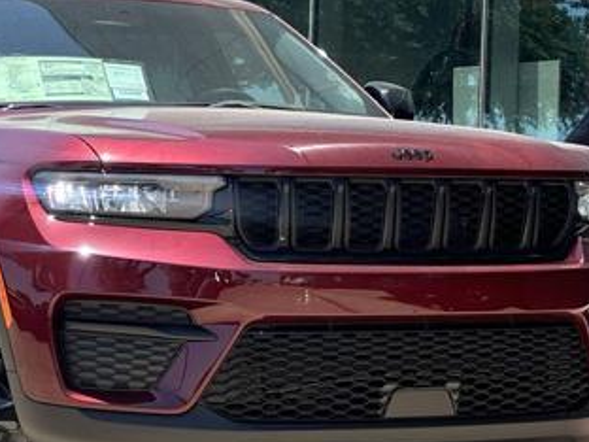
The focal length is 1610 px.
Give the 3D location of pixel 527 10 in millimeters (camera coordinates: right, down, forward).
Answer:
(1519, -1376, 10693)

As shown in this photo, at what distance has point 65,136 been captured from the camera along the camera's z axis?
4.38 meters

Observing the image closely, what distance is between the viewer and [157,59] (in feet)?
18.7

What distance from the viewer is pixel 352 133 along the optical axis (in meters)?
4.56

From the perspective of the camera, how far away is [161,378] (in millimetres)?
4169

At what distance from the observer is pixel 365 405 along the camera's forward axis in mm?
4319

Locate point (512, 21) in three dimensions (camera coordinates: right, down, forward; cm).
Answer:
(144, -132, 1082)

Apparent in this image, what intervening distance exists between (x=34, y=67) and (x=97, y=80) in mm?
218

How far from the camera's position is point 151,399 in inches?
164

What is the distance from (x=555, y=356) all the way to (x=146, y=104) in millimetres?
1632

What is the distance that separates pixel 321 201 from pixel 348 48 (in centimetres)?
827

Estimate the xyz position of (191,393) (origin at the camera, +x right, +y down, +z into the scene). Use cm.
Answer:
(-26, 45, 414)

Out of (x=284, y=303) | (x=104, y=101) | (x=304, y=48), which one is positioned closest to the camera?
(x=284, y=303)

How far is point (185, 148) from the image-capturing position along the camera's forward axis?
169 inches

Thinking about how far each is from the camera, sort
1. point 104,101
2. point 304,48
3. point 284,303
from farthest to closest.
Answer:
point 304,48, point 104,101, point 284,303

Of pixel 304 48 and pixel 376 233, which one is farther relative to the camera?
pixel 304 48

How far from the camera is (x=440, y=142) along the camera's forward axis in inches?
180

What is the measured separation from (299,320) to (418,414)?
452 millimetres

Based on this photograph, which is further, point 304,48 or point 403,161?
point 304,48

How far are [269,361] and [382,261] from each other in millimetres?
425

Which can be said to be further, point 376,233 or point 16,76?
point 16,76

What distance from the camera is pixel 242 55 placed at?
5.99m

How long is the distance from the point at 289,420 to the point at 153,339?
420 mm
